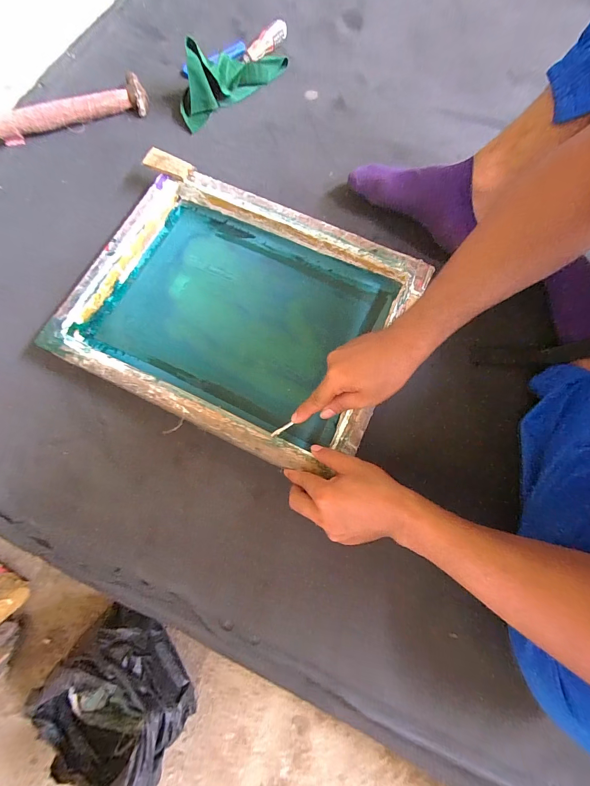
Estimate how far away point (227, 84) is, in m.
0.542
